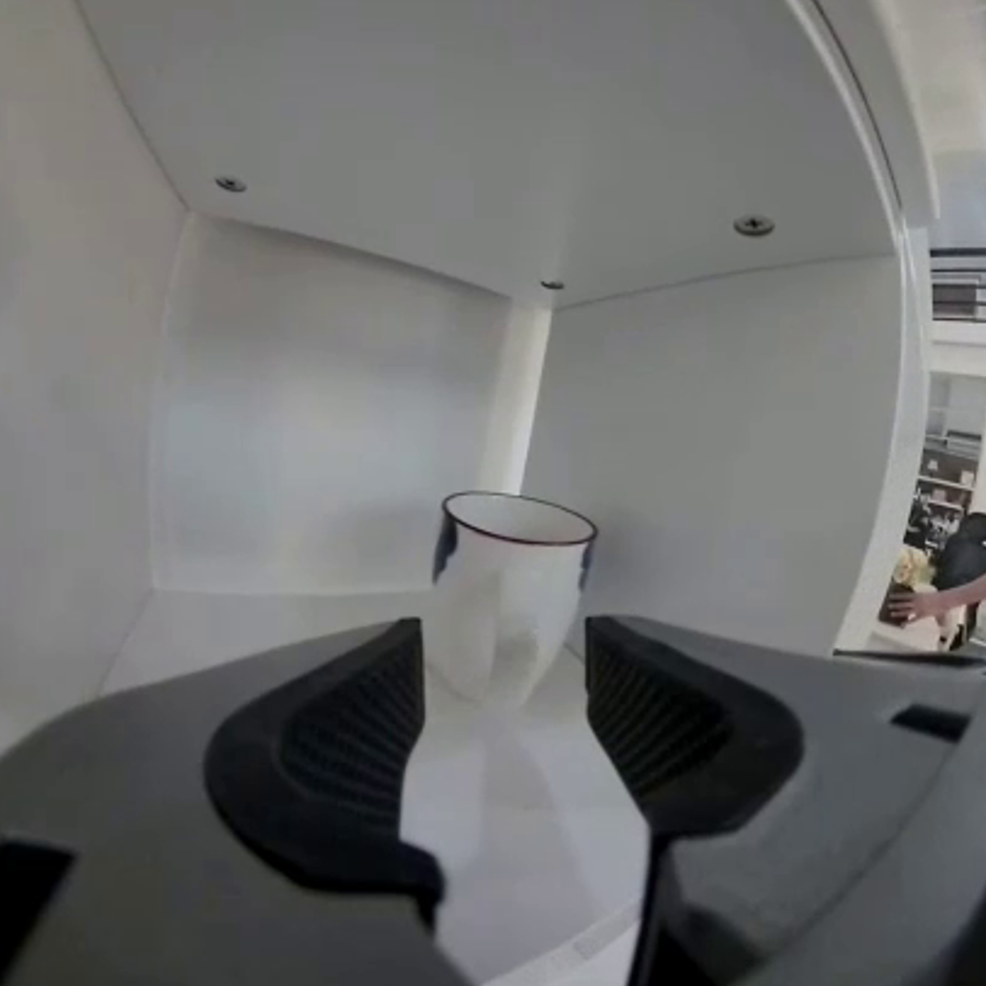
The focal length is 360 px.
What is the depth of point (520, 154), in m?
0.100
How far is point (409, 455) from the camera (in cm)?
25.8
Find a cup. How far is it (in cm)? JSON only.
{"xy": [513, 605], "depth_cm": 14.9}
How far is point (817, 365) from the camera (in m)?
0.117
